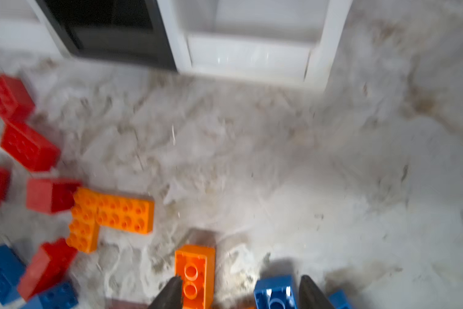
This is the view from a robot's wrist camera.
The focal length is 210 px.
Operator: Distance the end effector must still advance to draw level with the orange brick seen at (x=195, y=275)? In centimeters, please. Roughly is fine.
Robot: 6
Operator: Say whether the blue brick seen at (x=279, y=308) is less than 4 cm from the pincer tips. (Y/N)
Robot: N
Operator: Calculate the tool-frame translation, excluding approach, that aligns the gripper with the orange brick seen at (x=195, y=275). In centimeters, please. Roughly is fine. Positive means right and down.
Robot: [-4, 7]
